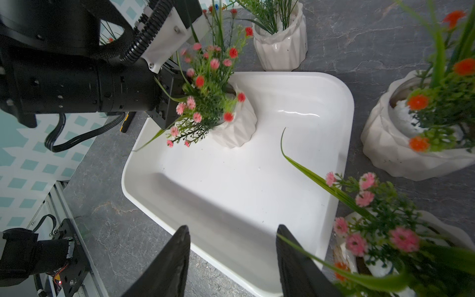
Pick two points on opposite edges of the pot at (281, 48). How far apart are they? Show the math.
Physical size: about 8.9 cm
Edges: (253, 39), (306, 35)
Size in the image = sqrt((306 - 253)^2 + (39 - 35)^2) = 53 px
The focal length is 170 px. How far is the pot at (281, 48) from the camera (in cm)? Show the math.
Distance from the camera = focal length * physical size / size in the image = 170 * 8.9 / 53 = 28.5 cm
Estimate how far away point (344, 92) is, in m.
0.190
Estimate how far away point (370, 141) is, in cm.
19.5
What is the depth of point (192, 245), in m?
0.205
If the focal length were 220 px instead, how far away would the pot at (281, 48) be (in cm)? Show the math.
Distance from the camera = focal length * physical size / size in the image = 220 * 8.9 / 53 = 36.9 cm
